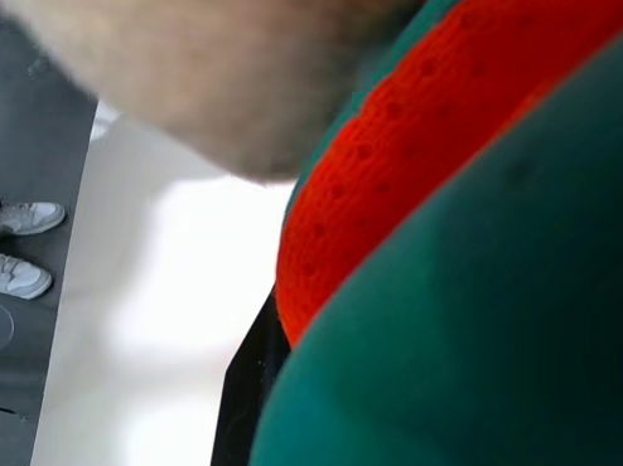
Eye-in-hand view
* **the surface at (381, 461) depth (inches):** 2.5
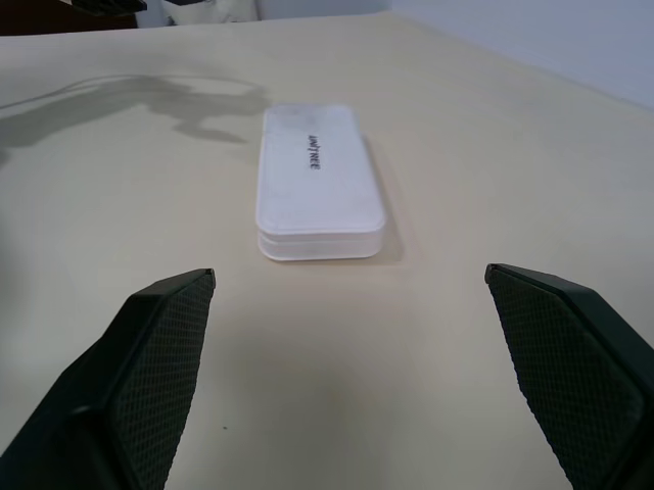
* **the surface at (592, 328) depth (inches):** 2.6
